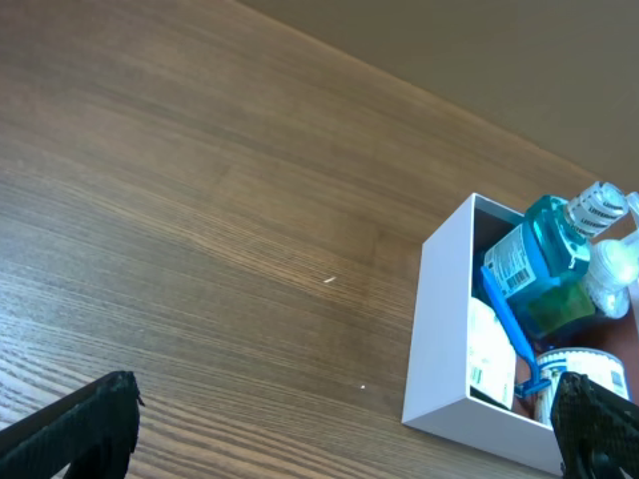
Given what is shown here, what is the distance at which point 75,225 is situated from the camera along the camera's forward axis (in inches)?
13.74

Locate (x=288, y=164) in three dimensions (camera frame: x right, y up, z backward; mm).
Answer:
(-32, 79, -457)

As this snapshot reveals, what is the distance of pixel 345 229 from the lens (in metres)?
0.433

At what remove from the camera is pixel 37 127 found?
38.7cm

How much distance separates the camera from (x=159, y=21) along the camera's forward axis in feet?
1.677

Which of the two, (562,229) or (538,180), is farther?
(538,180)

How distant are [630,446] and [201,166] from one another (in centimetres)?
40.2

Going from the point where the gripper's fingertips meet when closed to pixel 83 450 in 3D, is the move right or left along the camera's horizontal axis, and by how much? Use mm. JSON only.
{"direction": "left", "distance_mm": 48}

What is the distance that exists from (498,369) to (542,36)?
1.414 ft

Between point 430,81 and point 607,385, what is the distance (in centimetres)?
44.9

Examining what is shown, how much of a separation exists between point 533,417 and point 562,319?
0.089 metres

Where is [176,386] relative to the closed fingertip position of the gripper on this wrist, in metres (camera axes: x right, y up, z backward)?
(-0.105, -0.070, -0.215)

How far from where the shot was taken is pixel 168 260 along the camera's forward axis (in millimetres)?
358

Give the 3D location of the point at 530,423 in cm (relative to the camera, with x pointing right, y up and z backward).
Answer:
(14.5, -12.7, -28.6)

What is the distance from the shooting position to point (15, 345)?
11.56 inches

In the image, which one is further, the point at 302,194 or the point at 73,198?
the point at 302,194

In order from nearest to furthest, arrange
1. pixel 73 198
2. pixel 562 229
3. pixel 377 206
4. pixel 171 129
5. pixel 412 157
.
pixel 562 229 < pixel 73 198 < pixel 171 129 < pixel 377 206 < pixel 412 157

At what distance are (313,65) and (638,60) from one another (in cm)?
41.5

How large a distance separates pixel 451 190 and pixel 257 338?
0.305m

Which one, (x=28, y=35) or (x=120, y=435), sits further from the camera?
(x=28, y=35)

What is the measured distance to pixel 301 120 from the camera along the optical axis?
0.500m

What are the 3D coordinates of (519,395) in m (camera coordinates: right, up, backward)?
(0.166, -0.129, -0.345)

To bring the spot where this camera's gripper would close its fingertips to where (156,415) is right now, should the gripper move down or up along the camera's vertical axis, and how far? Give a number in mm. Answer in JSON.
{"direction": "down", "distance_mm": 85}

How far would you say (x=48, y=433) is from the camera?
0.232 ft

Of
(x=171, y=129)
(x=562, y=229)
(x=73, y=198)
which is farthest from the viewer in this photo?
(x=171, y=129)

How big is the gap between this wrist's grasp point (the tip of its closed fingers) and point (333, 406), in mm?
259

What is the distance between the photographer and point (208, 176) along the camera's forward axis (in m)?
0.416
